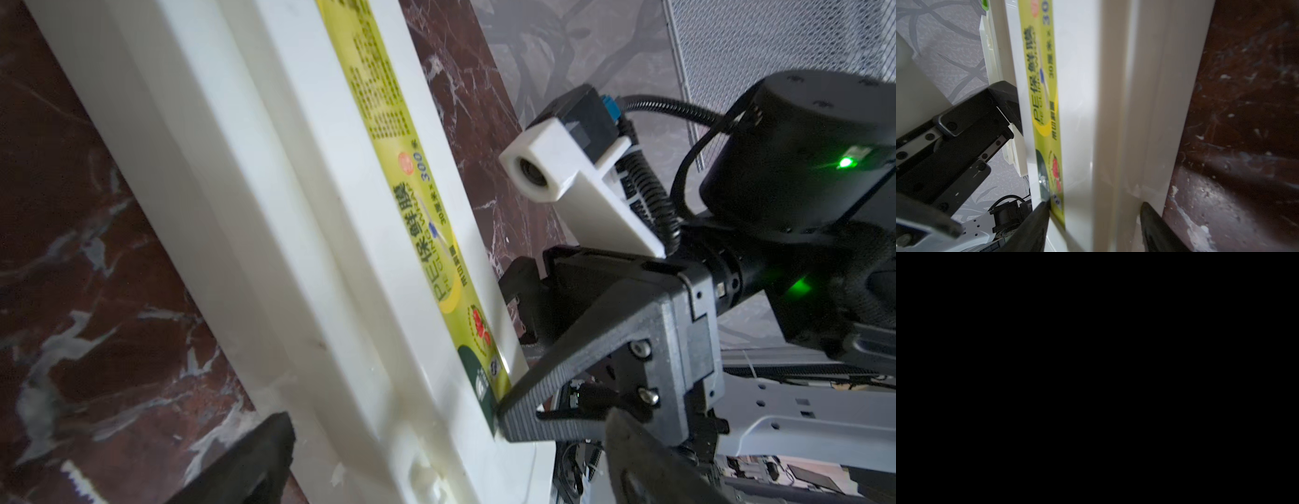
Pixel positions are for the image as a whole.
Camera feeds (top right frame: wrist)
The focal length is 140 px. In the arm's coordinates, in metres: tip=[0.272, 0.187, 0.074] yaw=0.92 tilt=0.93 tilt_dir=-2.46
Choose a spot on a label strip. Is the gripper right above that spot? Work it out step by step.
Label strip: at (1044, 105)
Where the gripper would land: (1093, 207)
Error right in the image ≈ -0.007 m
Error up in the image ≈ 0.065 m
Image right, in the arm's axes = (cos(yaw), sin(yaw)) = (cos(0.92), sin(0.92)) = (0.606, 0.796)
Image up, in the arm's axes = (-sin(yaw), cos(yaw)) = (-0.796, 0.606)
Move = error right × image right + error up × image up = -0.007 × (0.606, 0.796) + 0.065 × (-0.796, 0.606) = (-0.056, 0.034) m
Goal = tip + move = (0.272, 0.187) + (-0.056, 0.034) = (0.216, 0.221) m
Length of the move = √((-0.056)² + 0.034²) = 0.066 m
Lined up (within 0.02 m)? 0.066 ≥ 0.02, so no
